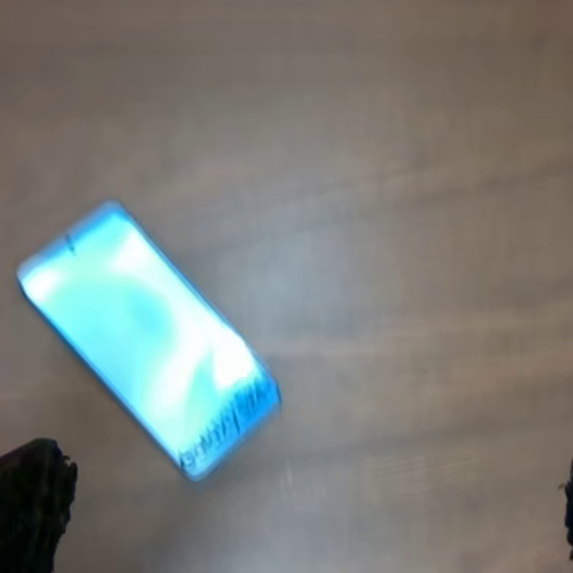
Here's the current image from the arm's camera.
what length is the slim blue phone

approx. 16.3 cm

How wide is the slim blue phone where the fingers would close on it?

approx. 7.5 cm

